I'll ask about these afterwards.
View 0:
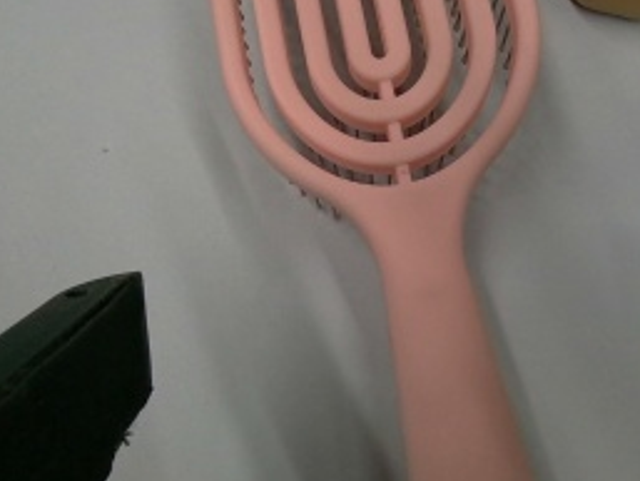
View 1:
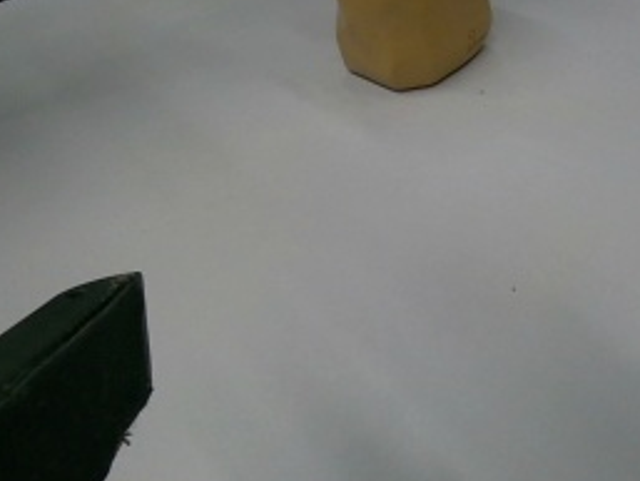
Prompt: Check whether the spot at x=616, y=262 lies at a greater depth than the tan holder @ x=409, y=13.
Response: No

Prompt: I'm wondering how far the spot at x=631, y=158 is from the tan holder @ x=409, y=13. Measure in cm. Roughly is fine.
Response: 12 cm

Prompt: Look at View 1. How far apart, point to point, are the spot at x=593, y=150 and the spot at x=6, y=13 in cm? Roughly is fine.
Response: 51 cm

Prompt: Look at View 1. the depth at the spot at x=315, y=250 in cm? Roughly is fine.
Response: 22 cm

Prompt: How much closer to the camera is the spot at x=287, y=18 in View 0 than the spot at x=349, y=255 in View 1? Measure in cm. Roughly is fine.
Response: 9 cm

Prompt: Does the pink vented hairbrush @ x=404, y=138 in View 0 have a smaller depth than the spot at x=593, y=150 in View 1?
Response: Yes

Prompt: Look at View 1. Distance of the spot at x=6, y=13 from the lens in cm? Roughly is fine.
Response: 50 cm

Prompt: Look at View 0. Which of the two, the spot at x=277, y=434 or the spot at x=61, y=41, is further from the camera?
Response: The spot at x=61, y=41

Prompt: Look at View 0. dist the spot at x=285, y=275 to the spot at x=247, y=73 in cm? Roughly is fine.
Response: 5 cm

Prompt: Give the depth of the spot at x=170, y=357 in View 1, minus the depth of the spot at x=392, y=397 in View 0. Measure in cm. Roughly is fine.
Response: 6 cm

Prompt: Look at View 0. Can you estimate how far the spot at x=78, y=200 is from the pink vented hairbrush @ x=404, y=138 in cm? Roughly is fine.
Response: 9 cm

